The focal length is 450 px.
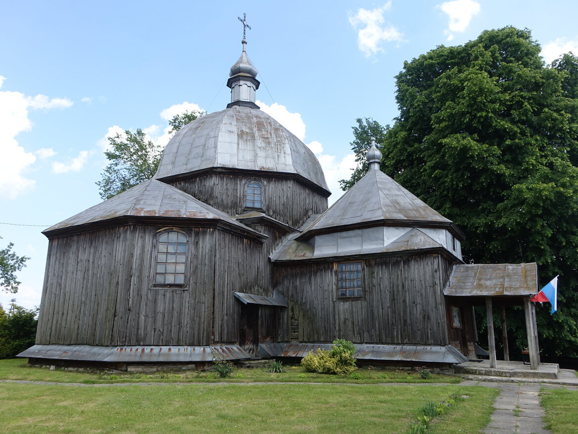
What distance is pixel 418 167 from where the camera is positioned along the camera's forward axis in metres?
22.3

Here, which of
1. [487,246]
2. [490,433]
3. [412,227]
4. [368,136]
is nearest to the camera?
[490,433]

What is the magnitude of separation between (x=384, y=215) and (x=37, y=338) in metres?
12.1

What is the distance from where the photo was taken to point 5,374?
40.9 feet

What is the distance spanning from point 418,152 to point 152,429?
61.6 feet

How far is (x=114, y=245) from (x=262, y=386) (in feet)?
22.1

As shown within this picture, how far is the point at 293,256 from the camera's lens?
663 inches

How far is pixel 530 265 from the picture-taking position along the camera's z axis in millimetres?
14056

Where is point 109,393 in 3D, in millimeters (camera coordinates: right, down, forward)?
(-3592, 3536, 9095)

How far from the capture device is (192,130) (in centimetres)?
2031

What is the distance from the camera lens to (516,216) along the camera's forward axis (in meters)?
16.9

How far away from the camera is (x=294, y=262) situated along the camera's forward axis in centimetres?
1680

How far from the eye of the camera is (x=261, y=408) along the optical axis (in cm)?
778

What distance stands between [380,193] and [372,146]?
12.3 feet

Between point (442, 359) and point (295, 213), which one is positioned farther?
point (295, 213)

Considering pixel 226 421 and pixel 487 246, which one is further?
pixel 487 246

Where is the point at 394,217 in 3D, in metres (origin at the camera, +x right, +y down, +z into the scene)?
(3.53, 0.00, 15.16)

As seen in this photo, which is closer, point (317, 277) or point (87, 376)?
point (87, 376)

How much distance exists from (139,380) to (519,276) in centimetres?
1115

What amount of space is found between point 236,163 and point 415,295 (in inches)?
346

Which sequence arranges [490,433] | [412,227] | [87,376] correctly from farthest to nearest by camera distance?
[412,227] → [87,376] → [490,433]

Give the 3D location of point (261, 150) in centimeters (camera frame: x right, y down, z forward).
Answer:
(-118, -280, 1912)

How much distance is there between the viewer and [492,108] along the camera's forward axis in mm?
18483
